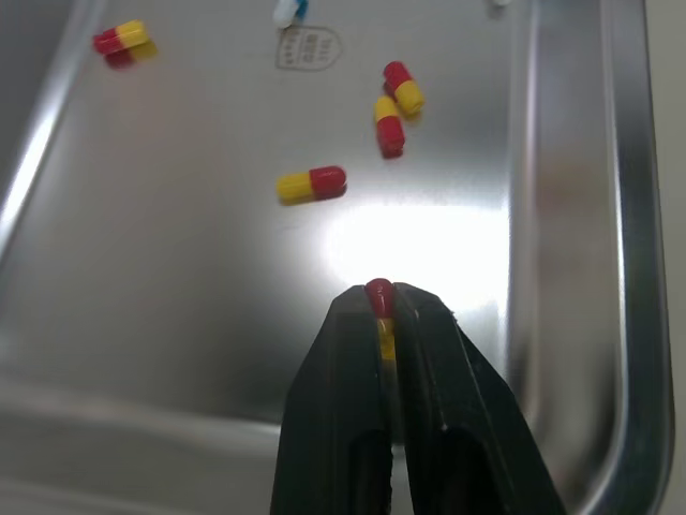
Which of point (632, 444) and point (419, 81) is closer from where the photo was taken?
point (632, 444)

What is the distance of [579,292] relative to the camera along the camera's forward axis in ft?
0.343

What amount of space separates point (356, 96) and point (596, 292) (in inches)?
3.82

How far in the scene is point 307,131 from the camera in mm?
142

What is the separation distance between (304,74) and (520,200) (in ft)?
0.282

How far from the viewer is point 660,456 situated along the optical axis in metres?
0.087

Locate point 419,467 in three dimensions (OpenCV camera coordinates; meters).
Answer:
(0.012, 0.033, 0.066)

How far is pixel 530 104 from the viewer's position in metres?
0.135

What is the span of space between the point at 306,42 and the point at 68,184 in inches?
3.85

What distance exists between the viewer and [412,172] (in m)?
0.135

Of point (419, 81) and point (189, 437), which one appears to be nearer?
point (189, 437)

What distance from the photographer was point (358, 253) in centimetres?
12.7

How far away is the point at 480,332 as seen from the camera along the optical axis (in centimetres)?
11.7

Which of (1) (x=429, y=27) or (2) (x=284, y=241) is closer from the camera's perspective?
(2) (x=284, y=241)

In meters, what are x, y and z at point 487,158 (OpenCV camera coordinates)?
(0.045, -0.032, 0.134)

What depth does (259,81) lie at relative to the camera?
15.0 cm

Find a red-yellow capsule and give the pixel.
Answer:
(377, 298)

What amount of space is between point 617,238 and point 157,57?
0.540ft
